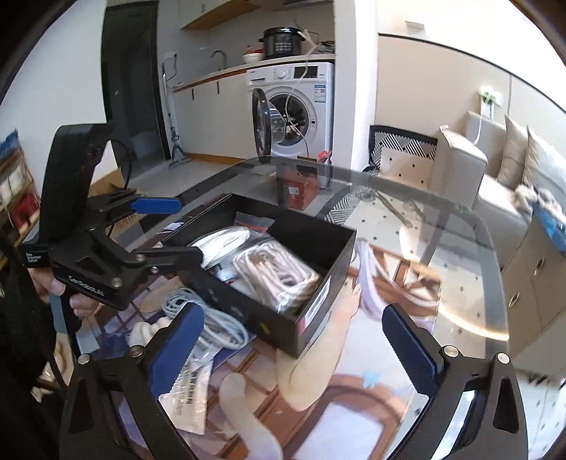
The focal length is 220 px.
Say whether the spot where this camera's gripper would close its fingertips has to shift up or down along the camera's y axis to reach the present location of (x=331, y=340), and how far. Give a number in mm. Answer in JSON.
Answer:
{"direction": "down", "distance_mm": 58}

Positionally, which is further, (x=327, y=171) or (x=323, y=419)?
(x=327, y=171)

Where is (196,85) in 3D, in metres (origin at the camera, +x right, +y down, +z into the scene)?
(-0.909, -1.493, 1.465)

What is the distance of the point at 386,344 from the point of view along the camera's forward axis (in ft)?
0.62

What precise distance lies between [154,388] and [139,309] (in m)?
0.23

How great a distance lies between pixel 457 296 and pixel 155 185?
2.16 m

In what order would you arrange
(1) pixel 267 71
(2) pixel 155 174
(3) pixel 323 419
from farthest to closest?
(2) pixel 155 174 > (1) pixel 267 71 > (3) pixel 323 419

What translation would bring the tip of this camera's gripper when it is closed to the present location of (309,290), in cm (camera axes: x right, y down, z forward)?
(1.3, 0.4, 6.2)

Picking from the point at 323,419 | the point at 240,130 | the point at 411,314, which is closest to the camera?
the point at 323,419

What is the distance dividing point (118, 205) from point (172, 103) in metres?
2.43

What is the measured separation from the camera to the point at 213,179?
0.54m

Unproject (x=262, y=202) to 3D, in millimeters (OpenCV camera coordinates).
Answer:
(-38, -52, 259)

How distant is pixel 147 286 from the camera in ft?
0.82

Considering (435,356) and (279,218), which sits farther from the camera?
(279,218)

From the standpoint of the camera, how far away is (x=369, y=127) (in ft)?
4.35

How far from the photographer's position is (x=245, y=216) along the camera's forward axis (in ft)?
0.94

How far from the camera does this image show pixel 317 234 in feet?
0.78

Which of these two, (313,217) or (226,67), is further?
(226,67)

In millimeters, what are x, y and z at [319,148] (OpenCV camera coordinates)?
(154, -582, 1209)

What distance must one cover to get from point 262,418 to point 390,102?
1.79m

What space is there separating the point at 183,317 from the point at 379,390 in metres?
0.17

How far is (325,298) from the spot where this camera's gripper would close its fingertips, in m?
0.07

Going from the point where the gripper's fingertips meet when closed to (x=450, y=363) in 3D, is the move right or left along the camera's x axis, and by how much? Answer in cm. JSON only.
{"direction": "right", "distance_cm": 5.6}

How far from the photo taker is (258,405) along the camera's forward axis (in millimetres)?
149

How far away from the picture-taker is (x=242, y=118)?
4.841 ft

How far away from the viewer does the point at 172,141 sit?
6.351 ft

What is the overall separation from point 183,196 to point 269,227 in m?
0.34
